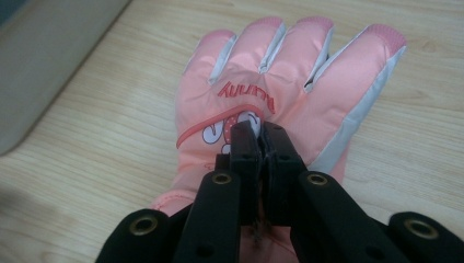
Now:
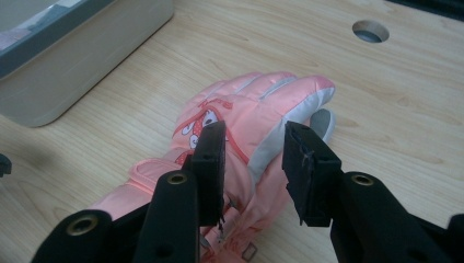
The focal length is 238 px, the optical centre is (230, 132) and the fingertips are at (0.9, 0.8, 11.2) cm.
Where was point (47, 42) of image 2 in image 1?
out of view
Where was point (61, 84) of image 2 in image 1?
[13, 98]
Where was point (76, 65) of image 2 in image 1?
[26, 69]
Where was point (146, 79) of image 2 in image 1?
[121, 73]
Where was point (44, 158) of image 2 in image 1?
[15, 193]
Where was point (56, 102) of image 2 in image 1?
[13, 121]
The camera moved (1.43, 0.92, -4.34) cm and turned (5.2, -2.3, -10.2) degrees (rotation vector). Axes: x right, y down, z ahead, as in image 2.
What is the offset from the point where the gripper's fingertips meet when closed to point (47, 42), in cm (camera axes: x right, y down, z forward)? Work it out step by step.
Match in image 1: out of view, so can't triangulate
Depth by eye: about 20.5 cm
Right of the camera: about -16.0 cm
Down from the camera: about -7.8 cm
Offset = (right, down, depth) - fingertips = (-16.0, -7.8, 20.5) - (0.9, 0.8, 11.2) = (-16.9, -8.6, 9.3) cm
If I closed now, would that point be between the fingertips? no
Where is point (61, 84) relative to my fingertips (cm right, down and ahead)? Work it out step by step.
Match in image 1: (13, 98)
Lens distortion: small
Without the rotation = (13, 98) rotated by (-5.2, 2.3, 10.2) degrees = (40, 85)
Parallax in x = 40 - 61 = -21 px
Pixels from centre = 40 - 230 = -190 px
Depth = (focal length * move right - pixels from centre * move ahead) / parallax = (238 * 1.43 - (-190) * (-4.34)) / (-21) = (340.34 - 824.6) / (-21) = -484.26 / (-21) = 23.1 cm
Right of the camera: about -16.6 cm
Down from the camera: about -4.6 cm
Offset = (right, down, depth) - fingertips = (-16.6, -4.6, 23.1) - (0.9, 0.8, 11.2) = (-17.5, -5.4, 11.9) cm
If I closed now, would that point be between the fingertips? no
